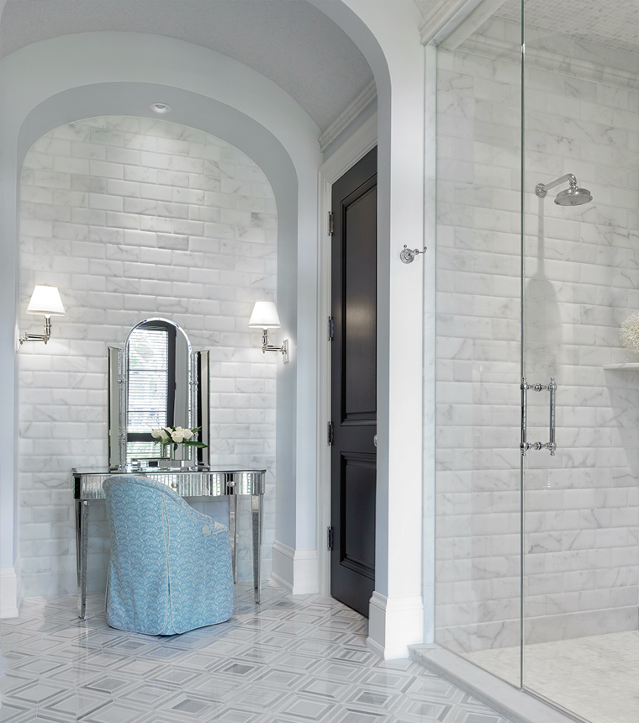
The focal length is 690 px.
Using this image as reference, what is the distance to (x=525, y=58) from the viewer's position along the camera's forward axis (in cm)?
252

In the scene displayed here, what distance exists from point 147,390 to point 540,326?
2.57 meters

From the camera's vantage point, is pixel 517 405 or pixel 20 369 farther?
pixel 20 369

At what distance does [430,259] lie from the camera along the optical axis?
312cm

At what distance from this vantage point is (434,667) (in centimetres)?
276

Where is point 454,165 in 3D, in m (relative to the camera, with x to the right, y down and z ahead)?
(0.59, -0.86, 3.01)

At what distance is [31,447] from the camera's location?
157 inches

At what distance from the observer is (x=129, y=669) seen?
110 inches

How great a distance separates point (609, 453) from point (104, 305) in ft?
9.72

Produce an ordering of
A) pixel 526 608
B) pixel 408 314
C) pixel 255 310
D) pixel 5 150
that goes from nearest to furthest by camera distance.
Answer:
pixel 526 608 → pixel 408 314 → pixel 5 150 → pixel 255 310

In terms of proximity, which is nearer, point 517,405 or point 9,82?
point 517,405

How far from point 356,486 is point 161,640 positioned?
1235 millimetres

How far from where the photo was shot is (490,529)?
2.65 metres

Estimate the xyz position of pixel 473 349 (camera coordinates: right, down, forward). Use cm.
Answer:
(64, -5, 283)

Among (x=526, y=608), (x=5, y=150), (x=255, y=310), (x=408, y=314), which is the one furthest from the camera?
(x=255, y=310)

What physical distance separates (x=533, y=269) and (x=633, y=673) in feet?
4.90

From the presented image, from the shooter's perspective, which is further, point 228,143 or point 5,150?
point 228,143

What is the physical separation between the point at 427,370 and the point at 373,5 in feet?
5.37

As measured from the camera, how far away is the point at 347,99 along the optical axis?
3867 millimetres

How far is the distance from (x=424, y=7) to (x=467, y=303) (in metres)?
1.37

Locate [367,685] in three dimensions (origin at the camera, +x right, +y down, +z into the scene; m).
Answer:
(0.18, 1.24, 2.63)

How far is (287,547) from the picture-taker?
4211 millimetres

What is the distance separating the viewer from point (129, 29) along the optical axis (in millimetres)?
3846
